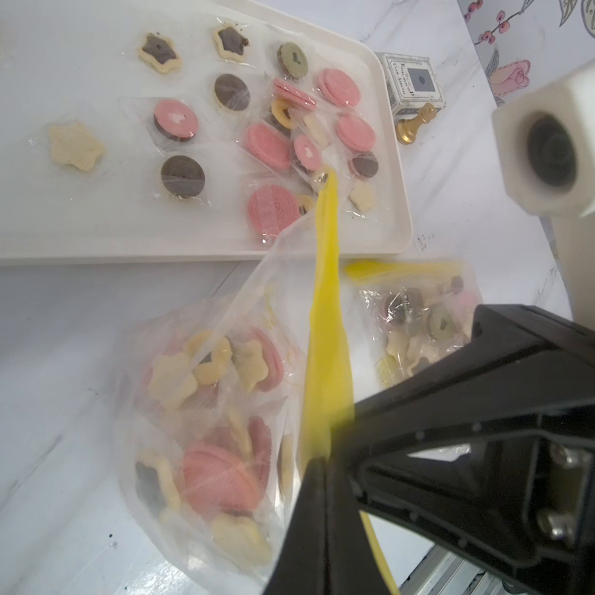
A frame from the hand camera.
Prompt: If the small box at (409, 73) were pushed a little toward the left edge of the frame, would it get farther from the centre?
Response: no

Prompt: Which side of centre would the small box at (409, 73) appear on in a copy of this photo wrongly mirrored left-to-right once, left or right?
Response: left

